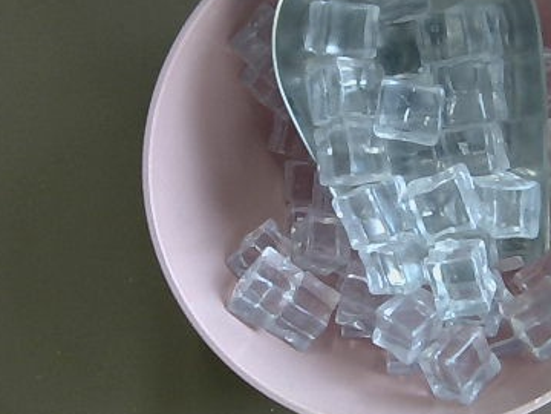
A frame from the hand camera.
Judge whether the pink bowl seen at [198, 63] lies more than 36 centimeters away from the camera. no
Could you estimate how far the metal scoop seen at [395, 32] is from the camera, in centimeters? 27.4 centimeters.
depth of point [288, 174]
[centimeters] The depth is 34.0 centimeters.
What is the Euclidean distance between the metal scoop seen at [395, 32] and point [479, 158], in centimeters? It's about 5.9 centimeters.
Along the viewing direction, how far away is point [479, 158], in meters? About 0.265 meters.
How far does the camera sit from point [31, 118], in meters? 0.388 meters, roughly.
